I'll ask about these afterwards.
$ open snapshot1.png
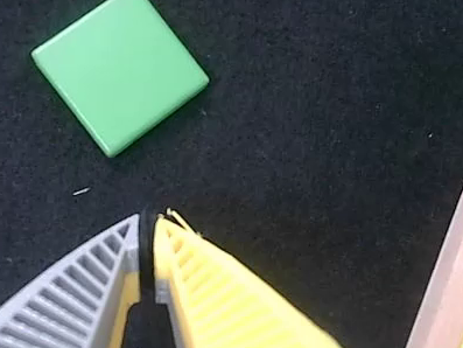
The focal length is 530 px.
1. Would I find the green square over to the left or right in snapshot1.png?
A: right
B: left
B: left
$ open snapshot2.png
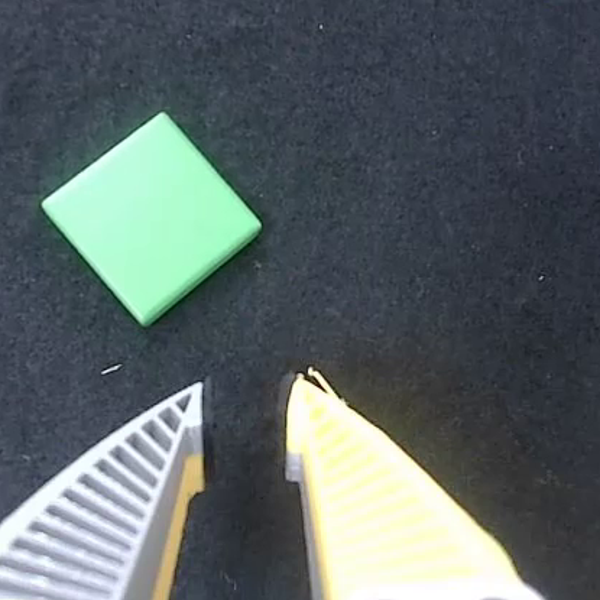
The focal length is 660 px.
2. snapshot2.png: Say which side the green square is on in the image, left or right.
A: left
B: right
A: left
